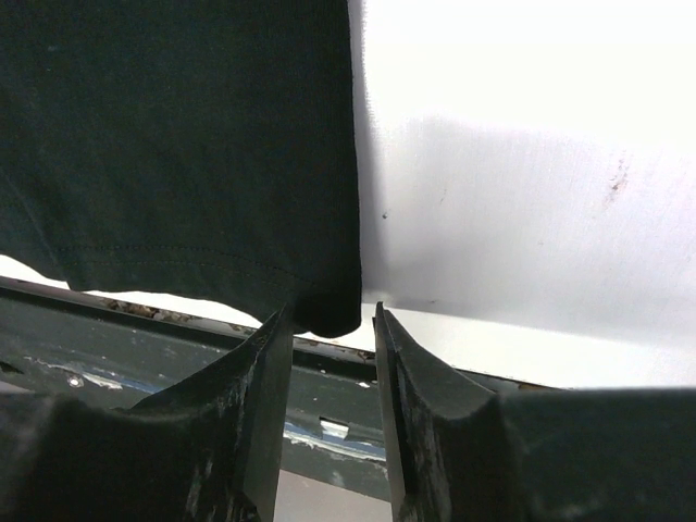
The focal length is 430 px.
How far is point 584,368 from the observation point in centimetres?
15.7

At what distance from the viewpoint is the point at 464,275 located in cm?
14.6

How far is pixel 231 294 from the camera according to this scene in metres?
0.180

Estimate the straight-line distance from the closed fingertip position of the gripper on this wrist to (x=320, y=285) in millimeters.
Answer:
16

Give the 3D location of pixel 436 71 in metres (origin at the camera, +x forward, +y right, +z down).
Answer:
(0.109, 0.023, -0.049)

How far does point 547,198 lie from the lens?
12.1 cm

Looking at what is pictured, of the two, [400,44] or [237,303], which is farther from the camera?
[237,303]

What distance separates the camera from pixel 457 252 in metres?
0.141

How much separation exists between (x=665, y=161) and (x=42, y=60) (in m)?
0.186

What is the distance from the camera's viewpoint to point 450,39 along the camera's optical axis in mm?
103

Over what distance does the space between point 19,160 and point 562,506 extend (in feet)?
0.698

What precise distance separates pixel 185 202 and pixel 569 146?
129 millimetres

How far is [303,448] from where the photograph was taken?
25.8cm

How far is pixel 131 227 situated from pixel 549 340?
172 millimetres

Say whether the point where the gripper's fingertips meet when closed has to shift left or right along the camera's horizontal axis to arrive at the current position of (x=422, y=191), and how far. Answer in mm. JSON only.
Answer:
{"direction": "right", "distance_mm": 29}

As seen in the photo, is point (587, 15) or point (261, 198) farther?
point (261, 198)

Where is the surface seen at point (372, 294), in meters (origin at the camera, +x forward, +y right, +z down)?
(0.163, 0.009, 0.012)

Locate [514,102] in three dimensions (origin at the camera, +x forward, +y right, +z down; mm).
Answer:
(108, 43, -41)

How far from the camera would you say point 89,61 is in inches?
5.14

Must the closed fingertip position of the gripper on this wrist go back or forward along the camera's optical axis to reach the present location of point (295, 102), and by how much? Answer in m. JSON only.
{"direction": "back", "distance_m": 0.032}

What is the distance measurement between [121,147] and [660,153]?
168 mm

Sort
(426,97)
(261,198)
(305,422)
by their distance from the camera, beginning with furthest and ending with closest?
(305,422) → (261,198) → (426,97)

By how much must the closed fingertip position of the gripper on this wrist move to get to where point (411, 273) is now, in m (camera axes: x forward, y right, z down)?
(0.003, 0.029, -0.016)

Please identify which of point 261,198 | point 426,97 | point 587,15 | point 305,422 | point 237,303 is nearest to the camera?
point 587,15

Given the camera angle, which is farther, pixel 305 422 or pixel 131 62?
pixel 305 422

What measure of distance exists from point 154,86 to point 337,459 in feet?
0.725

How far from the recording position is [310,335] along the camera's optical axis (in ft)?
0.649
